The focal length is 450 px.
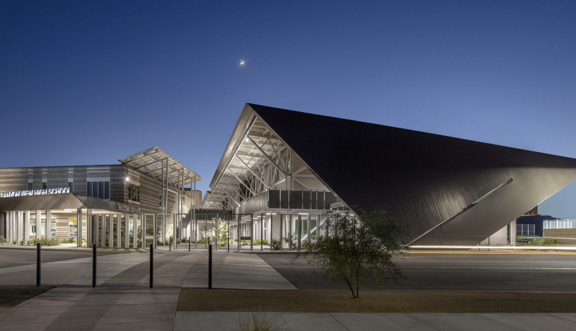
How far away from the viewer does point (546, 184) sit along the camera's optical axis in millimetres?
39087

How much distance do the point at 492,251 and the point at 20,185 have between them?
155ft

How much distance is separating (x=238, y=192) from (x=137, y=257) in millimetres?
50586

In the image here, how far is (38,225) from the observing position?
36.2m

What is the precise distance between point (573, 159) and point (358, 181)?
22009 millimetres

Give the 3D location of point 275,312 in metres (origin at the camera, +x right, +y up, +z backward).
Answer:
(-0.24, -2.86, -8.74)

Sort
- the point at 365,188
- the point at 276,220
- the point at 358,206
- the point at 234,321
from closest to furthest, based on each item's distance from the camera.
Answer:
the point at 234,321 < the point at 358,206 < the point at 365,188 < the point at 276,220

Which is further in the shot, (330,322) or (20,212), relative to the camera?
(20,212)

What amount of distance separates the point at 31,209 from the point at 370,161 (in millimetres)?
27779

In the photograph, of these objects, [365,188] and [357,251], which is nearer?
[357,251]

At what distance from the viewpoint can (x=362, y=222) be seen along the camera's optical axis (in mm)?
12457

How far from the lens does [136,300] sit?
936cm

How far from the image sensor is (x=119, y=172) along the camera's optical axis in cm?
4903

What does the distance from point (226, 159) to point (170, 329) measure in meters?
39.3

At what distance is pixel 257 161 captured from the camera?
48.6 m

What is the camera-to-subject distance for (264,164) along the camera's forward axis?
49166mm

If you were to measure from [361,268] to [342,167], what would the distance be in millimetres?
21399

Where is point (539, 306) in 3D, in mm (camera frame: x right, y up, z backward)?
(5750, -3232, -10538)

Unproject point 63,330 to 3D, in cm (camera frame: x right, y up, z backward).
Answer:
(-344, -253, -676)

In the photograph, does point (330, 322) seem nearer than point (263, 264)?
Yes

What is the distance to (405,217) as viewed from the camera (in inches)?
1278

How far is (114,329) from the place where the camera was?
272 inches

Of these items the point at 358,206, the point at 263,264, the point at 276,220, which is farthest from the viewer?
the point at 276,220
